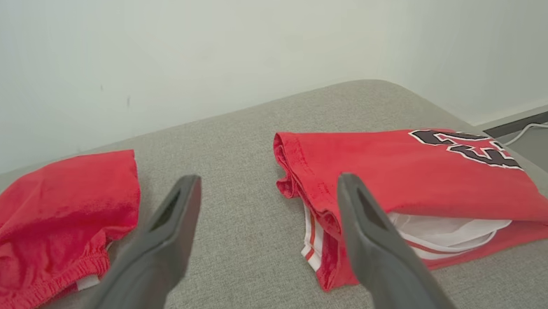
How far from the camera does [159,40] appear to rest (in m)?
0.563

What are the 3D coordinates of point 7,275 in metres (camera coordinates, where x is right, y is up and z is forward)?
(-0.184, -0.084, 0.235)

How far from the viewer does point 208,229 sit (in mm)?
299

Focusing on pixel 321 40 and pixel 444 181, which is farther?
pixel 321 40

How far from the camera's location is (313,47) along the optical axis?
634 millimetres

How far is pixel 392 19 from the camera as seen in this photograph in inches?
25.39

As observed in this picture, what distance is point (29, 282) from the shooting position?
24.0 cm

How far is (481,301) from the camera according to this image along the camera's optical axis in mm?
229

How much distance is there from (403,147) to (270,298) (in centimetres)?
18.0

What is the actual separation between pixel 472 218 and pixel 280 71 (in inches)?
18.65

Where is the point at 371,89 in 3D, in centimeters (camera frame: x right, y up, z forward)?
(14.7, 9.8, 51.0)

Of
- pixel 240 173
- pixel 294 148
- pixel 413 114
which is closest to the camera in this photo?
pixel 294 148

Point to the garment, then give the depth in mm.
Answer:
(8, 246), 246 mm

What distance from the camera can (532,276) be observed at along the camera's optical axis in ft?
0.785

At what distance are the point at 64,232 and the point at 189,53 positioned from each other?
39.5 centimetres

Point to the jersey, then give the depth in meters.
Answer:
[413, 183], 0.237 meters

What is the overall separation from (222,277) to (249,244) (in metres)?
0.034

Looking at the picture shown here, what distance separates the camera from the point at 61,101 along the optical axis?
22.54 inches
